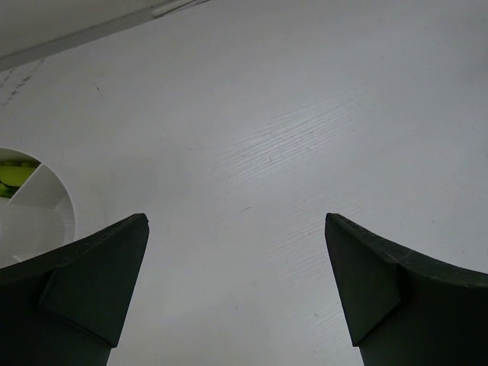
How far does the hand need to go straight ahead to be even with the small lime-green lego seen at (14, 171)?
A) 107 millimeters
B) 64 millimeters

A

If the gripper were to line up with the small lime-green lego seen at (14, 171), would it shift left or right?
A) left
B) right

A

